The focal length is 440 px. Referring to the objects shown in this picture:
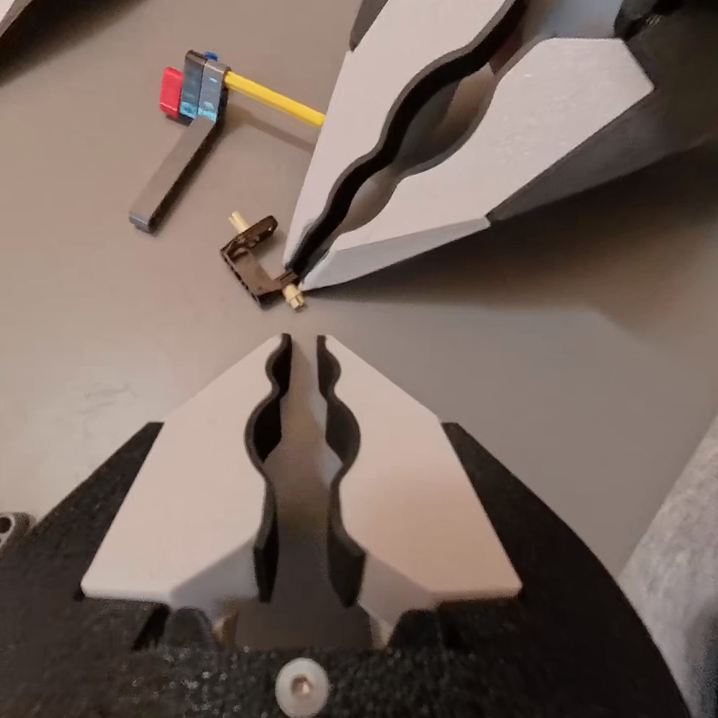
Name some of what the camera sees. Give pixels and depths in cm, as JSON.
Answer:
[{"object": "bracket", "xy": [249, 260], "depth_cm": 15.5}]

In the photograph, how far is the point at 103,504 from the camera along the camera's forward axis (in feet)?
0.230

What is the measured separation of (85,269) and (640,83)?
16.6 cm

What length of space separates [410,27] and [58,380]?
0.480 feet

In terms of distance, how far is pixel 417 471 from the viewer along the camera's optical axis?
0.279ft

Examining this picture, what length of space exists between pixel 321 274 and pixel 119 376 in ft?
0.251

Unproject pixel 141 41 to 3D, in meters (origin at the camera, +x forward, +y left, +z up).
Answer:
(0.183, 0.093, 0.132)

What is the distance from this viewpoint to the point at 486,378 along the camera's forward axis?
0.530 feet

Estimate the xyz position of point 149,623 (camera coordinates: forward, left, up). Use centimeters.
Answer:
(5.5, 2.9, -3.6)

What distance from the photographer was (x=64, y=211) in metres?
0.154

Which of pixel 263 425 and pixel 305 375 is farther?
pixel 305 375

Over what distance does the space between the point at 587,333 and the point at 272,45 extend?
0.569ft

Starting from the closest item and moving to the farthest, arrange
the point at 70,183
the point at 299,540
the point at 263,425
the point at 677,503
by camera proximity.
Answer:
the point at 263,425 → the point at 299,540 → the point at 70,183 → the point at 677,503

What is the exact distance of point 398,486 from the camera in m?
0.081

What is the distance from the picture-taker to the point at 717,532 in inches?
7.97

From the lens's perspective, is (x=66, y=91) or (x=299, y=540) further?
(x=66, y=91)

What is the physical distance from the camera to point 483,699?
0.160 feet

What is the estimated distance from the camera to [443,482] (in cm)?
8.4
